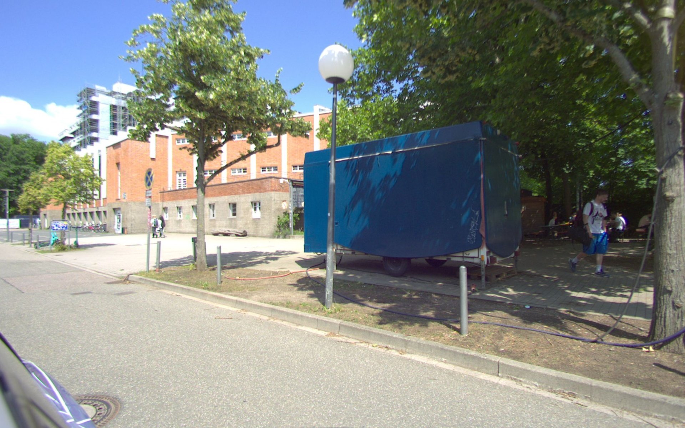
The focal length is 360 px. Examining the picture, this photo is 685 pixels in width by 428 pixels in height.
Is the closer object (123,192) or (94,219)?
(123,192)

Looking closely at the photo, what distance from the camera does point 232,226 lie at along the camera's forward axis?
2762 centimetres

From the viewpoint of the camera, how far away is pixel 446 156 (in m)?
6.81

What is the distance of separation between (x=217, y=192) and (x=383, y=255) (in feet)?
79.2

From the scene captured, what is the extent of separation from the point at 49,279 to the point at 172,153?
98.0ft

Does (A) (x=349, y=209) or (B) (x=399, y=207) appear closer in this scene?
(B) (x=399, y=207)

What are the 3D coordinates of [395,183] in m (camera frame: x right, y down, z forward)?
(1.24, -0.60, 7.53)

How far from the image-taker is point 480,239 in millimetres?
6379

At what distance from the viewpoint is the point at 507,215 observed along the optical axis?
7.20 metres

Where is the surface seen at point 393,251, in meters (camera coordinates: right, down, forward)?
(1.20, 0.81, 7.54)

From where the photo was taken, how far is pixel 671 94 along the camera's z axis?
3.52 m

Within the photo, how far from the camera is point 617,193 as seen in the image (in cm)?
2269

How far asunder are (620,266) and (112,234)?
1621 inches

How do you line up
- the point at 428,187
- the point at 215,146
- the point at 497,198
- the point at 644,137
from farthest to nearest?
the point at 644,137 > the point at 215,146 > the point at 428,187 > the point at 497,198

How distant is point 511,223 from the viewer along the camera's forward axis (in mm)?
7377

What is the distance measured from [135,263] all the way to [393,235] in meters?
10.7

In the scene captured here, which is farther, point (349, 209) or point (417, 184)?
point (349, 209)

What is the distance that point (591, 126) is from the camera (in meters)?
15.5

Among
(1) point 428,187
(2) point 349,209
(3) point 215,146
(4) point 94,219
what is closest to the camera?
(1) point 428,187

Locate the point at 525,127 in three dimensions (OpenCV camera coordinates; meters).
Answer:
(4.64, -2.04, 8.77)

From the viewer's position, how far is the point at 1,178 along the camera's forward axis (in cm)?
7167

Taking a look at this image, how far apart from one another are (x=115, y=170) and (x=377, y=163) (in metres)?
37.5

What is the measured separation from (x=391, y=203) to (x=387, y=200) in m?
0.12
